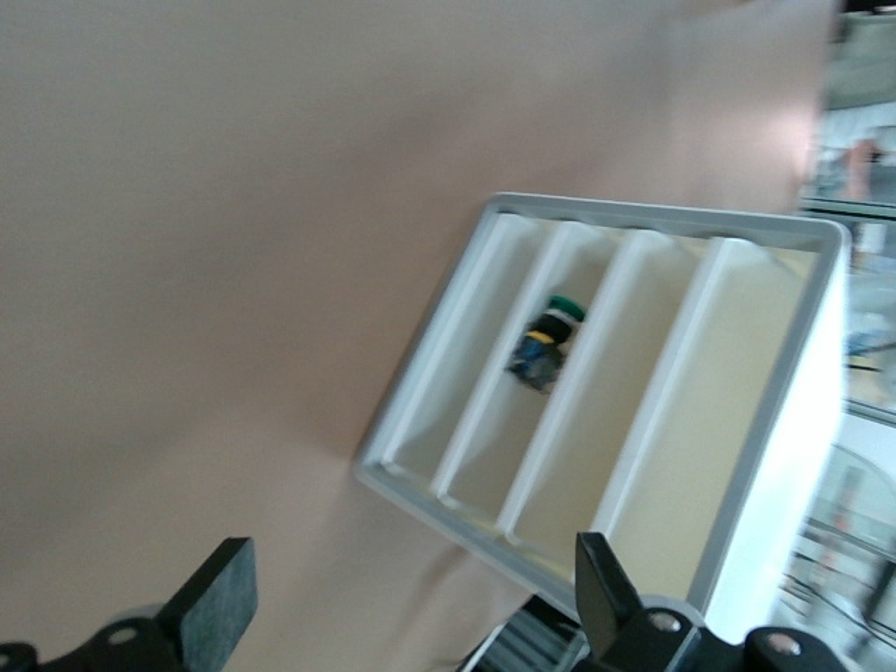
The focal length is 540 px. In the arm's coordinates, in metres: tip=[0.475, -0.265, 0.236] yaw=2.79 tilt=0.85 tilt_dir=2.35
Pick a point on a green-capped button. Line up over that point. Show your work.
Green-capped button: pixel (548, 339)
Where the gripper would land: (139, 335)
Offset right in the picture ~ 0.261 m
Offset up in the picture ~ -0.055 m
Picture right, in the arm's axes = (cos(yaw), sin(yaw)) = (cos(2.79), sin(2.79)) = (-0.939, 0.344)
Picture up, in the arm's axes = (-sin(yaw), cos(yaw)) = (-0.344, -0.939)
Move = offset right * picture right + offset up * picture up = 0.261 * (-0.939, 0.344) + (-0.055) * (-0.344, -0.939) = (-0.226, 0.141) m
Target = tip + move = (0.475, -0.265) + (-0.226, 0.141) = (0.249, -0.124) m
Length of the move = sqrt((-0.226)**2 + 0.141**2) = 0.266 m
Lined up before moving (within 0.02 m)? 0.266 >= 0.02, so no
